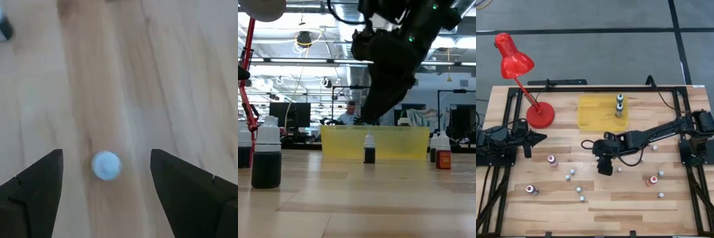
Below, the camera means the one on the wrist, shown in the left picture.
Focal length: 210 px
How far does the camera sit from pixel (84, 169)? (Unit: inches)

about 6.6 inches

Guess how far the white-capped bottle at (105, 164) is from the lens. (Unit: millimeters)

about 134 millimeters

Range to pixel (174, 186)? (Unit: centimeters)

about 8.7 centimeters

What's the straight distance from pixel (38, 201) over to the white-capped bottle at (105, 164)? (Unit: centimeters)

about 7.0 centimeters

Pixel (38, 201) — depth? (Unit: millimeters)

about 66 millimeters

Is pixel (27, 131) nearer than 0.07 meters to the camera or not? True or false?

false

